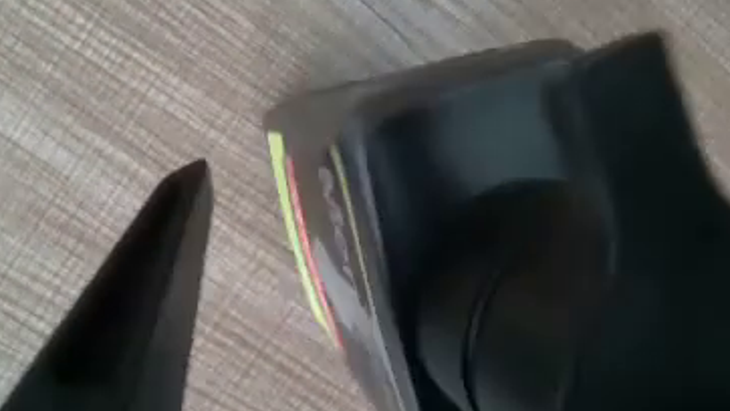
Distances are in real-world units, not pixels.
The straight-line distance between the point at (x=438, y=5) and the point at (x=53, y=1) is 9.8 cm.
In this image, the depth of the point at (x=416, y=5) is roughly 17.6 cm.
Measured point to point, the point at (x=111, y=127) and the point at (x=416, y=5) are 8.6 cm apart.
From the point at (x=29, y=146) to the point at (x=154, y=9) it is 4.8 cm.
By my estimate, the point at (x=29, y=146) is 16.6 cm from the camera.
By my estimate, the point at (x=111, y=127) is 16.9 cm from the camera.
